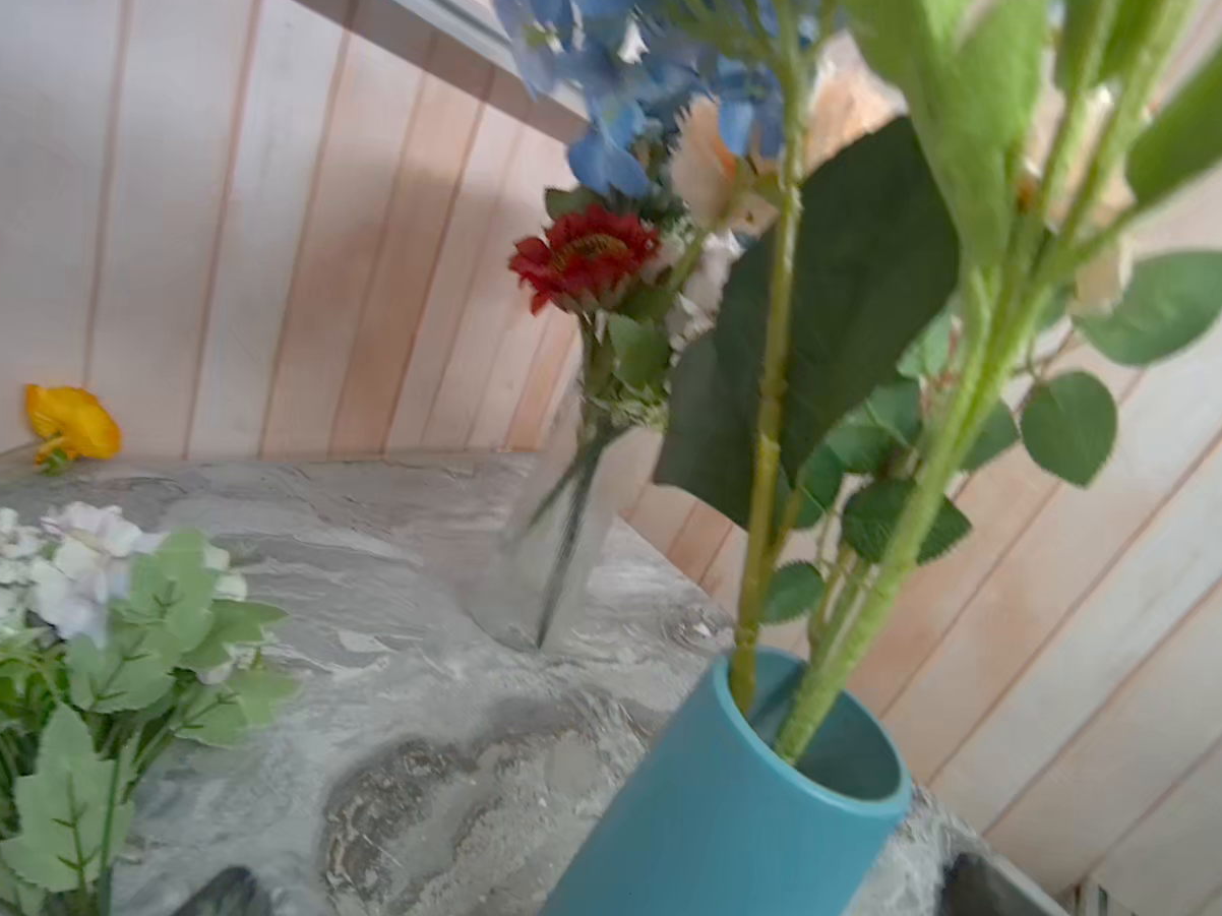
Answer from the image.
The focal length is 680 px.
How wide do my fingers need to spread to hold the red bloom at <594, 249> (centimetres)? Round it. 8 cm
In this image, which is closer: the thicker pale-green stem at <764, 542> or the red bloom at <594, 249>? The thicker pale-green stem
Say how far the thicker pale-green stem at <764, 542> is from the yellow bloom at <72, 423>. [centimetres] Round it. 51 cm
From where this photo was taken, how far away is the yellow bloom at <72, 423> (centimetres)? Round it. 49 cm
